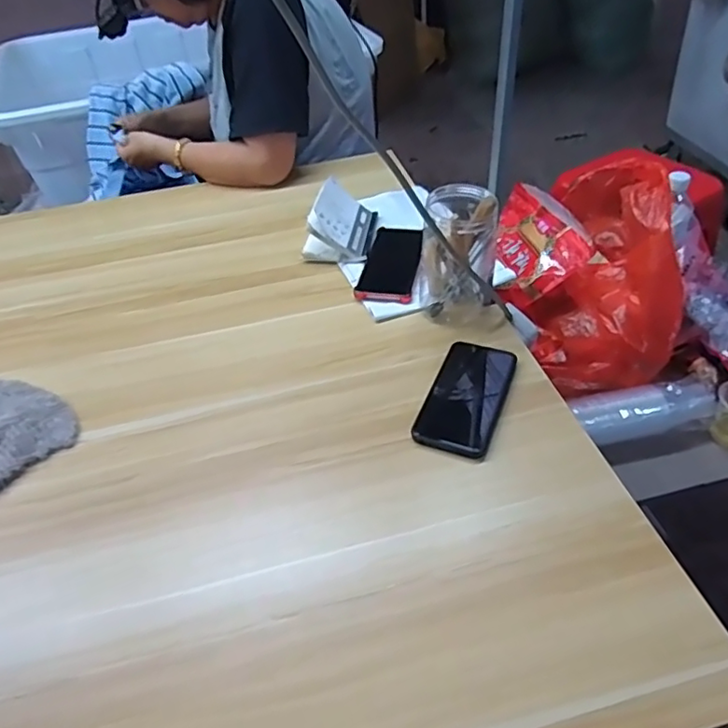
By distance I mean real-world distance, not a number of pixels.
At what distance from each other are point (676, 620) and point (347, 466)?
0.303 metres

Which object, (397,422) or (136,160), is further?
(136,160)

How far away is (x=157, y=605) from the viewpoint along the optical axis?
48.0 cm

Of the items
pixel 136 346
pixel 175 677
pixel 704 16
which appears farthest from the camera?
pixel 704 16

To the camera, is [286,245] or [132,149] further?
[132,149]

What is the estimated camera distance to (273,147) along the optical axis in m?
0.975

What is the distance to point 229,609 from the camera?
0.481m

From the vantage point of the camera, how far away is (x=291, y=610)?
48.2 centimetres

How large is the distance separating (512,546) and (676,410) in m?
0.394

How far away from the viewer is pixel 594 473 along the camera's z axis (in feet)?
1.798

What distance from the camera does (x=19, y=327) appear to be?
2.526 ft

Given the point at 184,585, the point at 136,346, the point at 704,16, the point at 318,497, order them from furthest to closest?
the point at 704,16
the point at 136,346
the point at 318,497
the point at 184,585

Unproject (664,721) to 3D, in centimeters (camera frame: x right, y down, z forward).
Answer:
(20.7, 24.6, 39.6)

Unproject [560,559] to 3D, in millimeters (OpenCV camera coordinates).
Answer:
(165, 164, 483)

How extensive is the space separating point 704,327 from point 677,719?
58.7 cm

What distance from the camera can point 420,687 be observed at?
0.432 meters

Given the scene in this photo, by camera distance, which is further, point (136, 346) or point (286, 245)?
point (286, 245)

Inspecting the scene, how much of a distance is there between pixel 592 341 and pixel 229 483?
20.09 inches

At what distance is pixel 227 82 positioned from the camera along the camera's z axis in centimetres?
99.3

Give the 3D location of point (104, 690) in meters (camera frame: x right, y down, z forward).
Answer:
(-0.200, 0.251, 0.442)

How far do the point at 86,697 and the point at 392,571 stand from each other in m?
0.255

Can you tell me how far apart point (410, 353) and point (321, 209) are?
0.285 metres

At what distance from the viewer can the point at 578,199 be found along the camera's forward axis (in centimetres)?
88.1
